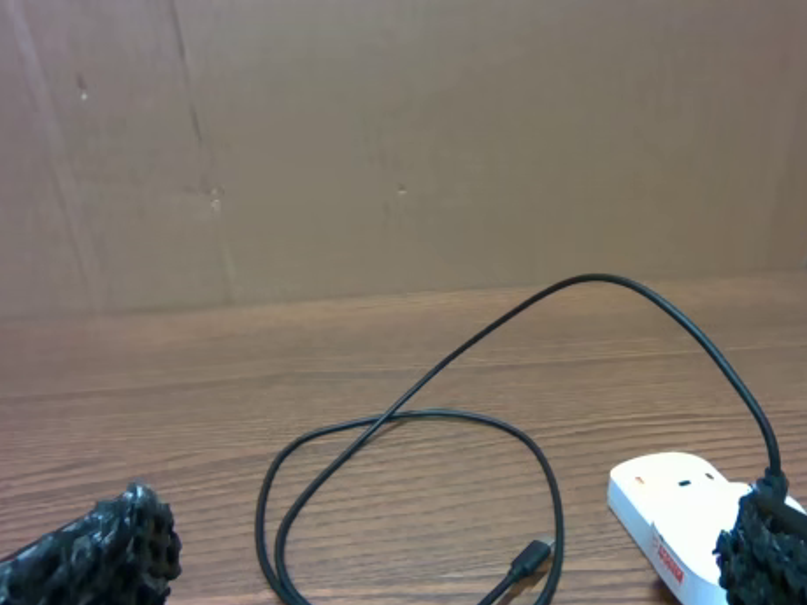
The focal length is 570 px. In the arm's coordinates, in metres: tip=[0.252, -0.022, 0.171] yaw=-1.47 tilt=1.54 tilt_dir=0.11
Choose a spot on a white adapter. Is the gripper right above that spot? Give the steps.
White adapter: at (671, 497)
Where the gripper would land: below the image
Gap right in the image ≈ 0.113 m
Gap up in the image ≈ 0.170 m
Image right, in the arm's axes = (cos(yaw), sin(yaw)) = (cos(-1.47), sin(-1.47)) = (0.101, -0.995)
Image up, in the arm's axes = (-sin(yaw), cos(yaw)) = (0.995, 0.101)
Move = gap right × image right + gap up × image up = 0.113 × (0.101, -0.995) + 0.170 × (0.995, 0.101) = (0.181, -0.095) m
Goal = tip + move = (0.252, -0.022) + (0.181, -0.095) = (0.433, -0.117) m
Length of the move = √(0.181² + (-0.095)²) = 0.204 m
Lined up (within 0.02 m)? 0.204 ≥ 0.02, so no
